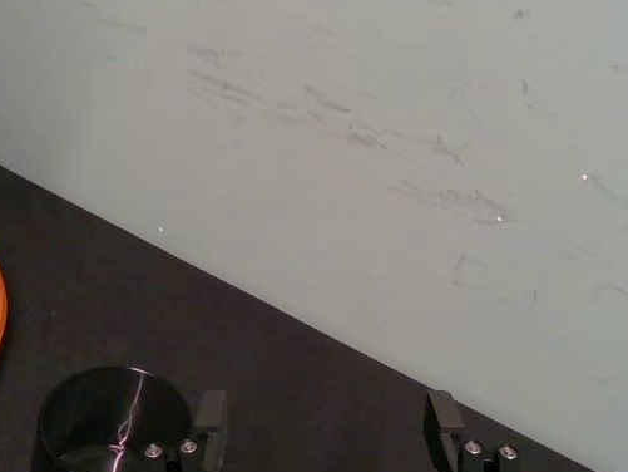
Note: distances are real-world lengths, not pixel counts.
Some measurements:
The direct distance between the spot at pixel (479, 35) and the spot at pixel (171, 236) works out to 0.310 m.
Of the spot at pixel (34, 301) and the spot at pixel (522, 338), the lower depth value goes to the spot at pixel (34, 301).
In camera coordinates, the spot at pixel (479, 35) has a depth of 0.347 m.
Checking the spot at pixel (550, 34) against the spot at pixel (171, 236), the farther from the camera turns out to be the spot at pixel (171, 236).
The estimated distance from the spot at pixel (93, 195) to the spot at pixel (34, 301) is 0.165 m.
